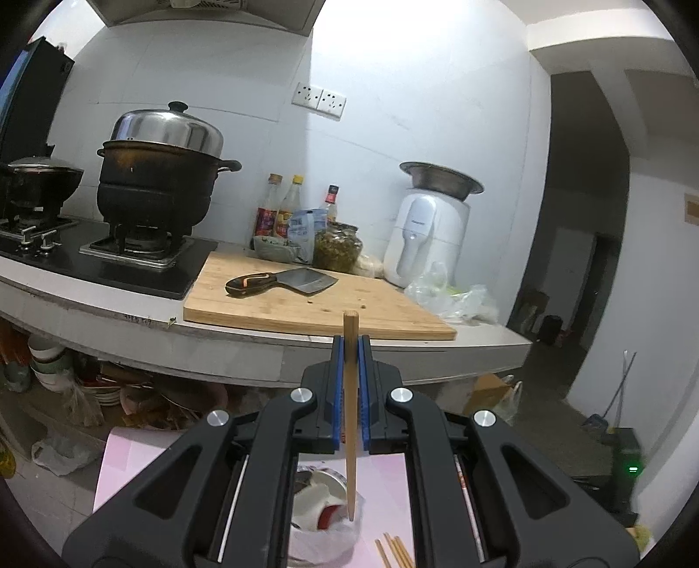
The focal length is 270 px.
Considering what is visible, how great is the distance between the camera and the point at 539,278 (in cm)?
386.1

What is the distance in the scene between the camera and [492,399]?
1.01 metres

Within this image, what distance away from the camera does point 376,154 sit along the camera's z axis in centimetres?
87.1

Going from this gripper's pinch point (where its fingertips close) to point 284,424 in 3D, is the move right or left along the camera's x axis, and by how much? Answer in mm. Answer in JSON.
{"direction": "left", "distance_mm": 18}

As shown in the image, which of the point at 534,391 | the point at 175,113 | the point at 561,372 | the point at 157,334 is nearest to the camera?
the point at 157,334

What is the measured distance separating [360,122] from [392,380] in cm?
92.6

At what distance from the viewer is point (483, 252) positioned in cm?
118.4

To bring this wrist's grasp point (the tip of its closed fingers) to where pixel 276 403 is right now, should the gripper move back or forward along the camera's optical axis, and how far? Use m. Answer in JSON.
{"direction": "back", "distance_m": 0.058}

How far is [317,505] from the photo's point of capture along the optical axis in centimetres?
22.8

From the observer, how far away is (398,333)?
1.327 feet

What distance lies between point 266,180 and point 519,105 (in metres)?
1.39

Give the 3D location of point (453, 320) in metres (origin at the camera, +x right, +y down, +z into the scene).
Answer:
(0.239, 0.101, 0.591)

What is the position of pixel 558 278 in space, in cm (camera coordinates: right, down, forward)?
(357.8, 0.9, 364.1)

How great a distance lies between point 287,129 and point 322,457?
90.0cm

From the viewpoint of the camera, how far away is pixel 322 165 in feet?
2.69

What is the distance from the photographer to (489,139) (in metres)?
1.03

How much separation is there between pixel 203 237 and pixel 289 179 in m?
0.33

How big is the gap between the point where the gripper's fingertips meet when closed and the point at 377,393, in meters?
0.05

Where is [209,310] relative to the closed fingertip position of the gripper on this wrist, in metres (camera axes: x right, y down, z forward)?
(-0.171, 0.005, 0.158)

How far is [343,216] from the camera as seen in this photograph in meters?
0.89

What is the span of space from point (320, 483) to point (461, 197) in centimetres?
80.6

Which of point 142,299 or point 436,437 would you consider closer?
point 436,437

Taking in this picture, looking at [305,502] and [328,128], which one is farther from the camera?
[328,128]

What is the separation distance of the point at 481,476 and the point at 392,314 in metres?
0.43

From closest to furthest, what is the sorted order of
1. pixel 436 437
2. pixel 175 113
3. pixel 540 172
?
pixel 436 437 < pixel 175 113 < pixel 540 172

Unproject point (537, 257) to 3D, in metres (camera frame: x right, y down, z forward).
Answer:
(3.274, -0.360, 3.894)

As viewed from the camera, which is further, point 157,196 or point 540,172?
point 540,172
